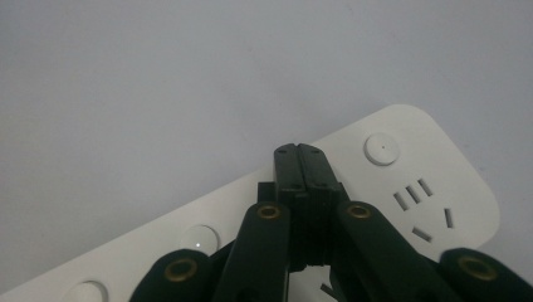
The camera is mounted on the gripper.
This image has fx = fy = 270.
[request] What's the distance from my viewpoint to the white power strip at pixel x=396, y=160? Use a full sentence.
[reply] The distance from the camera to the white power strip at pixel x=396, y=160 is 11.3 centimeters.
